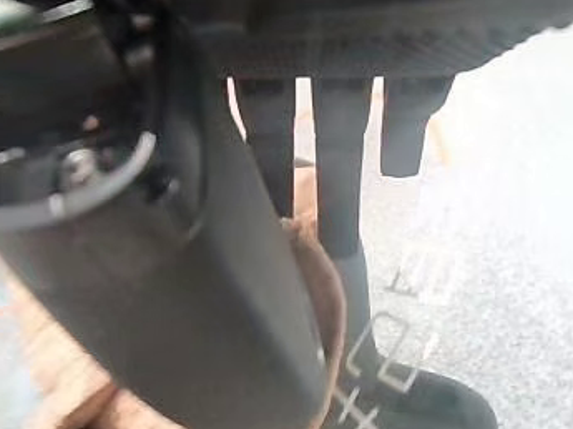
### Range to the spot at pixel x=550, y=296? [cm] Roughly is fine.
~52 cm

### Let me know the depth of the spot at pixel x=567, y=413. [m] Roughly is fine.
~0.46 m

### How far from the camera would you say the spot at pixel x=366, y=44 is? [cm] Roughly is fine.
~7 cm

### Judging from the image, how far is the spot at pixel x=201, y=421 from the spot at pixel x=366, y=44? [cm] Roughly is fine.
~7 cm

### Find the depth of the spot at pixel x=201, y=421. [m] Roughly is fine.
~0.09 m

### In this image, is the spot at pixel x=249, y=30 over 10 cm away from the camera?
No

